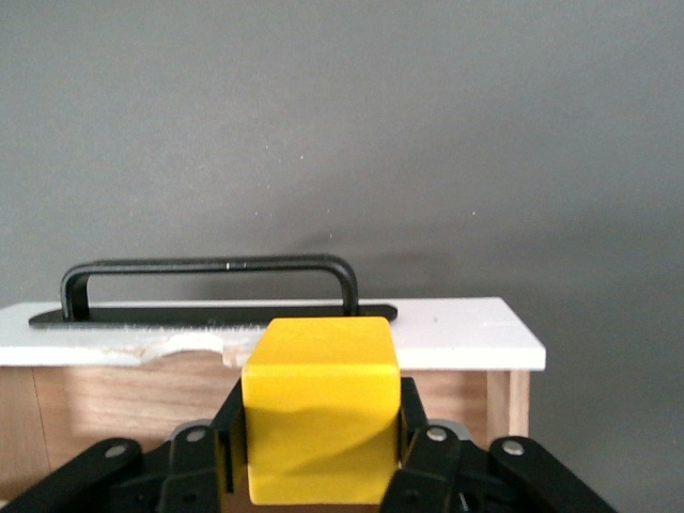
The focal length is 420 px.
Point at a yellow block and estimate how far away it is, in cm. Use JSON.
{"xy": [322, 406], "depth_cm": 13.0}
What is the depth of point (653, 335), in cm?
34.7
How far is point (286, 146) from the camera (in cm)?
34.7
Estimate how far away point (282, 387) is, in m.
0.129
